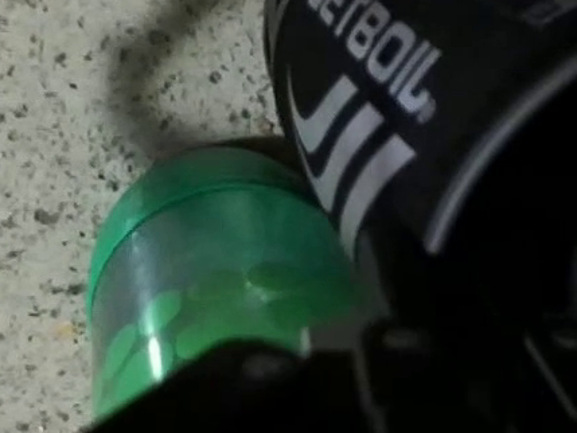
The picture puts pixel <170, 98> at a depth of 32.9 centimetres.
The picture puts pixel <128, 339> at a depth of 24.4 centimetres.
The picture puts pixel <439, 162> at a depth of 15.8 centimetres.
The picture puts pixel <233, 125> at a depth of 33.9 centimetres.
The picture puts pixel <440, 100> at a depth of 16.5 centimetres.
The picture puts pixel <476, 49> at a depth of 16.5 centimetres.
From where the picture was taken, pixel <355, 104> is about 18.5 centimetres away.
